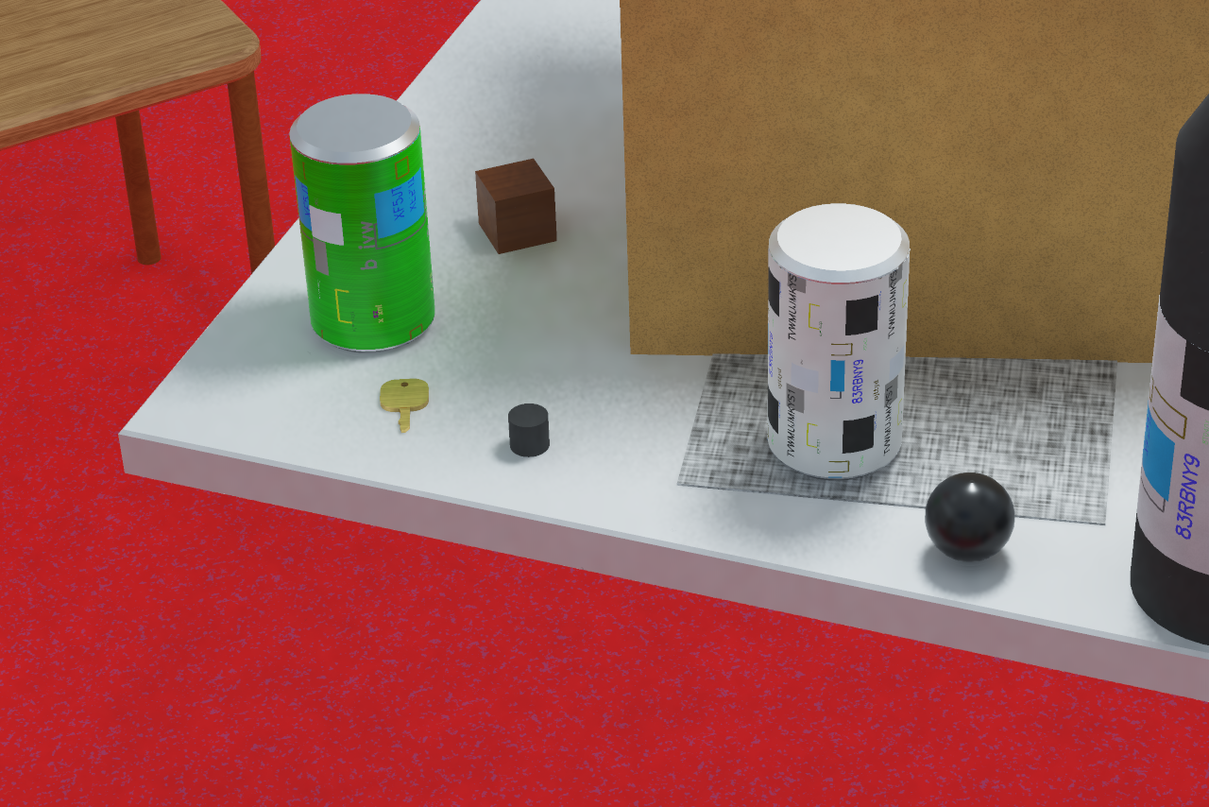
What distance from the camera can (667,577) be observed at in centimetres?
131.2

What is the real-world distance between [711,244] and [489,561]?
1.430 m

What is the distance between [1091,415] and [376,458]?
1.170 feet

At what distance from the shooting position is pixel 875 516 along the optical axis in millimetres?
1312

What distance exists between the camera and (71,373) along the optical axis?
307.2cm

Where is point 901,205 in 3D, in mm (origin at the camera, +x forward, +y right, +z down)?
(1362, 147, -98)

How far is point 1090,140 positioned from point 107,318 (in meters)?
1.997

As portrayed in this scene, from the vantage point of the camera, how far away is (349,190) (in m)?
1.371

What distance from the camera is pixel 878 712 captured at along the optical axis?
101.76 inches

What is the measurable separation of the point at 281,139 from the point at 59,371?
53.7 centimetres

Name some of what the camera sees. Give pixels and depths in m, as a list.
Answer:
- cap (529,430): 1.348 m

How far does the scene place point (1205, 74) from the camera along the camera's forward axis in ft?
4.285

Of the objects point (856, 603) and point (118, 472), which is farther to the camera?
point (118, 472)

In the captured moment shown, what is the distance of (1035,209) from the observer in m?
1.357

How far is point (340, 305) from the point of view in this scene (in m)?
1.415

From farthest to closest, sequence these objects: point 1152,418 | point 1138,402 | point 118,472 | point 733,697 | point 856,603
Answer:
point 118,472 > point 733,697 > point 1138,402 > point 856,603 > point 1152,418

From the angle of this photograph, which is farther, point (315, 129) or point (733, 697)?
point (733, 697)

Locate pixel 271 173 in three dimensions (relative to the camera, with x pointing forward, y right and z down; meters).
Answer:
(3.407, -0.413, -0.285)
